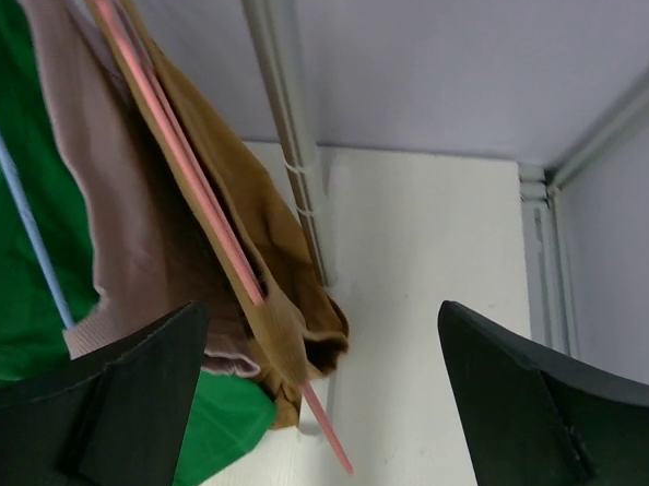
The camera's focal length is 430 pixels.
1. depth of the point at (x=141, y=134)
Reply in plain English.
It's 30.9 centimetres away.
2. how far is the point at (x=128, y=429) from the point at (x=82, y=225) in real life
Reply in plain English.
They're about 32.1 centimetres apart.
3. I need to know which is nearer the camera, the point at (x=82, y=225) or the point at (x=128, y=429). Reply in plain English.
The closer one is the point at (x=128, y=429).
4. The point at (x=72, y=157): more than 40 centimetres from the lens or not? Yes or no?
No
5. Please tell me whether the point at (x=514, y=288) or the point at (x=106, y=220) is farther from the camera. Reply in plain English.
I'd go with the point at (x=514, y=288).
6. What's the depth to the point at (x=12, y=12)? Reply in plain English.
I'd say 27.9 centimetres.
